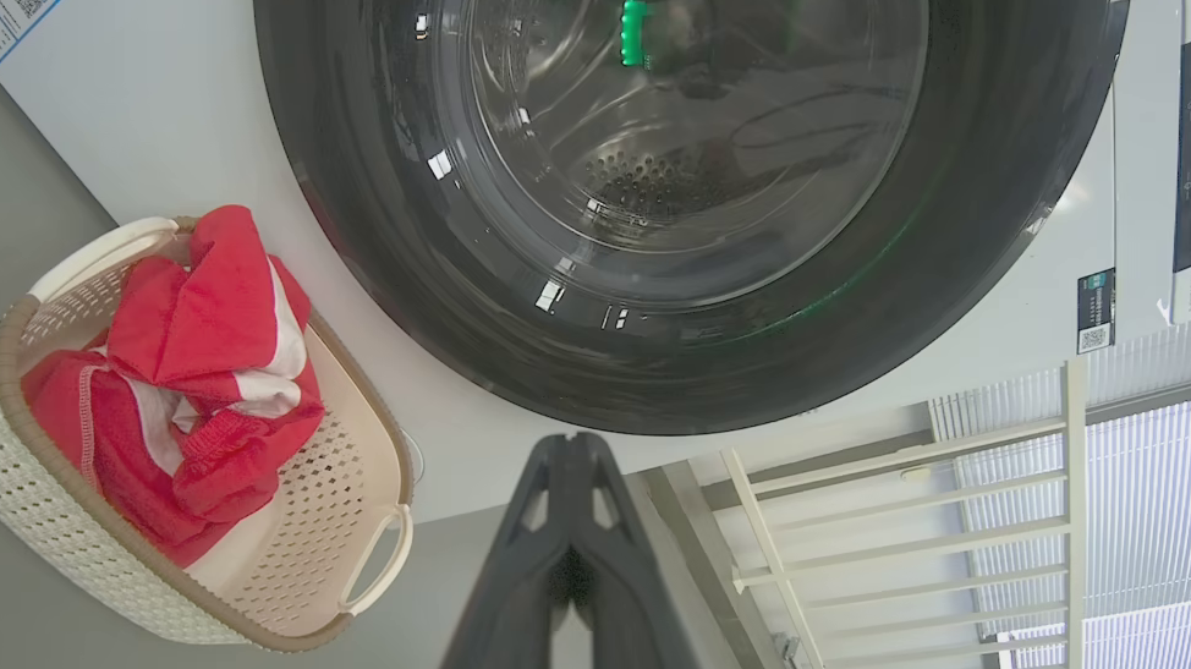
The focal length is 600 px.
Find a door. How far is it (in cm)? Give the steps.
Pixel: (374, 171)
Endpoints: (300, 181), (1066, 181)
Size in pixels = 1066 - 300 = 766 px
True size ≈ 48.5 cm
Distance from the camera = focal length * true size / size in pixels = 600 * 48.5 / 766 = 38.0 cm
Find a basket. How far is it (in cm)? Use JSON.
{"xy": [55, 527], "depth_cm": 34.8}
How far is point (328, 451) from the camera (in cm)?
57.9
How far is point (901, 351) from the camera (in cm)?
41.6
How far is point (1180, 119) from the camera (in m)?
0.362
